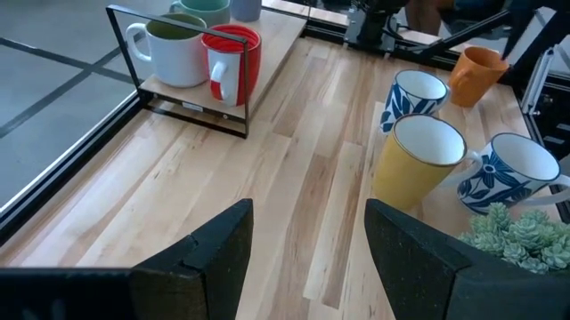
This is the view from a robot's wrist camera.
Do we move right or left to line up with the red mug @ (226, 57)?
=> Left
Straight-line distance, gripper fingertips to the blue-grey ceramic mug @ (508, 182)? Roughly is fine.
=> ~0.38 m
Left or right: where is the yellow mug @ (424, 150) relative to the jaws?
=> Right
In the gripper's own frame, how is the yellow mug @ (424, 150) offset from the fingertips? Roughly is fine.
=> Right 0.18 m; down 0.06 m; forward 0.28 m
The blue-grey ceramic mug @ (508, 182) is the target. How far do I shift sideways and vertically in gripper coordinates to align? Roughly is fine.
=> Right 0.28 m; down 0.10 m
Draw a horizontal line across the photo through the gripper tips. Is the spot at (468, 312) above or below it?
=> Below
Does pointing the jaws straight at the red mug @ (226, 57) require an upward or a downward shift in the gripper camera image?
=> Up
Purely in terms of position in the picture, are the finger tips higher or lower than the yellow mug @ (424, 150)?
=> Lower
